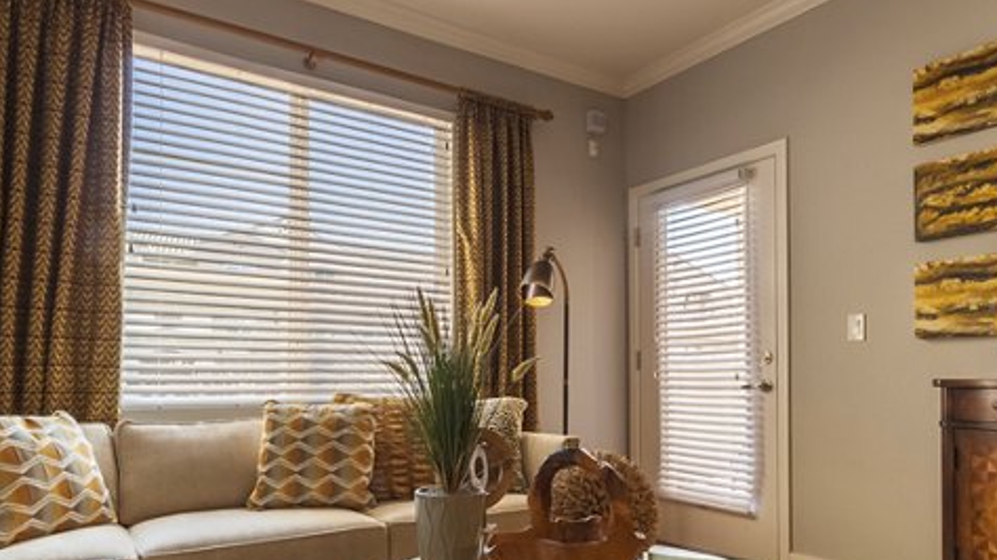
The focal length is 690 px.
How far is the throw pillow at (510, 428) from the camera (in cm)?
292.8
